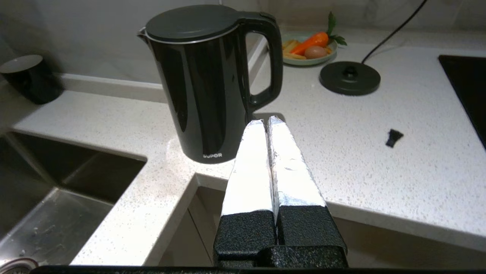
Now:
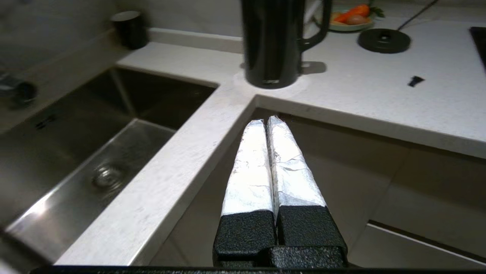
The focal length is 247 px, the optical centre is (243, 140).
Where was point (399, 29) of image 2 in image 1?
[364, 61]
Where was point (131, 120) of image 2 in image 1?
[51, 189]
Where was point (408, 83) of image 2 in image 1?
[385, 142]
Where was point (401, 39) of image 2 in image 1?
[369, 76]
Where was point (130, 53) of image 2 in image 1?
[35, 111]
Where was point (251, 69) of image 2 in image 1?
[185, 139]
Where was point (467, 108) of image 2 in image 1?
[461, 179]
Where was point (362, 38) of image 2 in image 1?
[324, 75]
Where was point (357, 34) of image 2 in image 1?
[318, 69]
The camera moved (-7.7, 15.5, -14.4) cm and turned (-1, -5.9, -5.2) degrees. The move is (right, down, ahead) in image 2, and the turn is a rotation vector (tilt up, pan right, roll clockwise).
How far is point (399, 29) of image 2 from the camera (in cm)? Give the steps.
Match in image 1: (364, 61)
Lens distortion: small
With the camera's turn undone = (364, 61) rotated by (1, 5.9, 5.2) degrees = (406, 65)
Shift in y = 65 - 29 = 36 px
Pixels from centre = 65 - 140 = -75 px
Depth = (focal length * move down - pixels from centre * move ahead) / shift = (247 * 15.5 - (-75) * (-14.4)) / 36 = (3828.5 - 1080) / 36 = 2748.5 / 36 = 76.3 cm
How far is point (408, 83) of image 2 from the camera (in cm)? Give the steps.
Match in image 1: (385, 142)
Lens distortion: small
With the camera's turn undone = (385, 142) rotated by (1, 5.9, 5.2) degrees = (420, 153)
Shift in y = 153 - 83 = 70 px
Pixels from centre = 153 - 140 = 13 px
Depth = (focal length * move down - pixels from centre * move ahead) / shift = (247 * 15.5 - 13 * (-14.4)) / 70 = (3828.5 - (-187.2)) / 70 = 4015.7 / 70 = 57.4 cm
